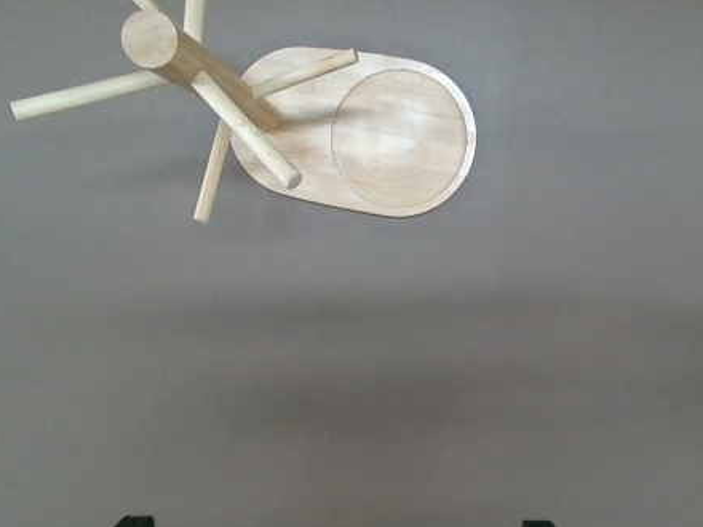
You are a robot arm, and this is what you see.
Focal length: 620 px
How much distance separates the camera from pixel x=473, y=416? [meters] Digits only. 0.584
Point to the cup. Not in the image.
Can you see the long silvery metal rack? No.
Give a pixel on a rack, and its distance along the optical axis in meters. x=342, y=130, 0.546 m
